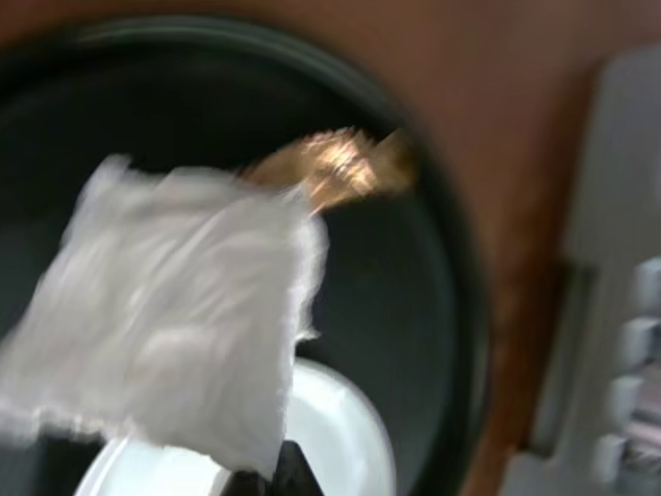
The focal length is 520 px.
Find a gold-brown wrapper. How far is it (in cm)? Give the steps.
Position in the image: (347, 168)
Edges: (320, 133), (335, 204)
Apparent size = √((335 − 320)² + (204 − 133)²) = 73 px
True size ≈ 3.9 cm
Depth = focal length × true size ÷ apparent size = 520 × 3.9 ÷ 73 = 27.8 cm
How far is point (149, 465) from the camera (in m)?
0.247
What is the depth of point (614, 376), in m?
0.348
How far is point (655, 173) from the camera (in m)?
0.352
